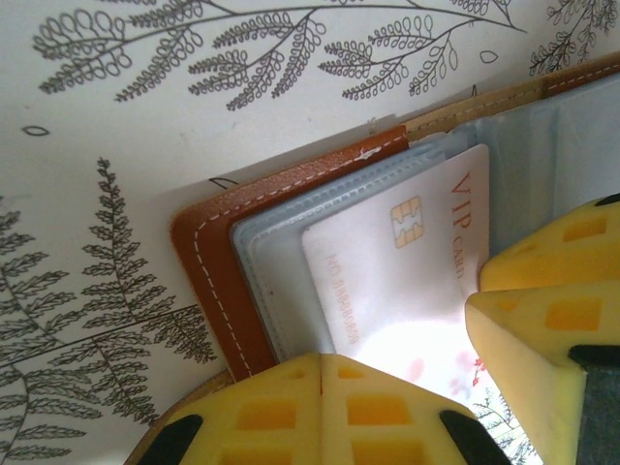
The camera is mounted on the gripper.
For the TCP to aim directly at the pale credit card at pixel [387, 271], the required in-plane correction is 0.6 inches to the right and 0.9 inches up.
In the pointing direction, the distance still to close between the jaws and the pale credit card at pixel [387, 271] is 0.3 inches.
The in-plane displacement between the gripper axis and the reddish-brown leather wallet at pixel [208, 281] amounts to 0.9 inches to the left and 1.2 inches up.
